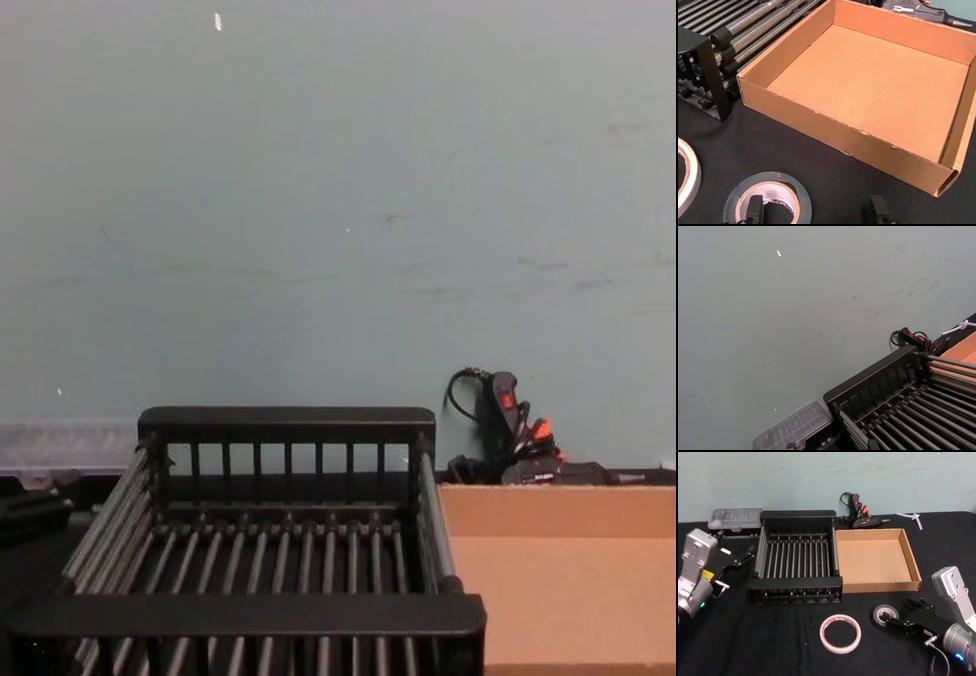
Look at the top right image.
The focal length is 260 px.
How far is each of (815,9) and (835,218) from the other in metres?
0.252

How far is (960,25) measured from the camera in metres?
0.378

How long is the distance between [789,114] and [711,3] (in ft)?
0.925

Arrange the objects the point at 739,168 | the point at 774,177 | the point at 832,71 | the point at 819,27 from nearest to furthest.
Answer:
the point at 774,177 → the point at 739,168 → the point at 832,71 → the point at 819,27

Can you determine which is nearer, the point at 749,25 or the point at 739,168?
the point at 739,168

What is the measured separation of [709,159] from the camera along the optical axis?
0.224 meters

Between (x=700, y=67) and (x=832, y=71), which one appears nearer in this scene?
(x=700, y=67)

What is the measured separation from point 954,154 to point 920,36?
188 mm

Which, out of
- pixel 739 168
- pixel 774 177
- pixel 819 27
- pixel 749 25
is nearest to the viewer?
pixel 774 177

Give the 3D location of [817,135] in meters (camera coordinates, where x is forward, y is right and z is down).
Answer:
(0.241, -0.009, 0.022)

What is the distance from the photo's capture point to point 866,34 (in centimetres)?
37.5

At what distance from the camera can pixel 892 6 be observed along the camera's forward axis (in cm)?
38.2

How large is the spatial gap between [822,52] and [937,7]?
8.24 inches

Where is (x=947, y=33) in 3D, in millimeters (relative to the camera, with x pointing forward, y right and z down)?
(324, 142, -92)

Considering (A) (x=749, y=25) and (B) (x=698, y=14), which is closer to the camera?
(A) (x=749, y=25)

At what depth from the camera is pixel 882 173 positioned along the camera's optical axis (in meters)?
0.226

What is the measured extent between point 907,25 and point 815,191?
24.2cm

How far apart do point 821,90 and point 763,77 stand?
6.4cm

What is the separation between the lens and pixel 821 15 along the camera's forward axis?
34.8 centimetres

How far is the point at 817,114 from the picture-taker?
220mm

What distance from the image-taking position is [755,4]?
40.6cm

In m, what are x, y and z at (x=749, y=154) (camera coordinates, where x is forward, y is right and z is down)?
(0.231, -0.069, 0.038)

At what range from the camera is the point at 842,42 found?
14.15 inches
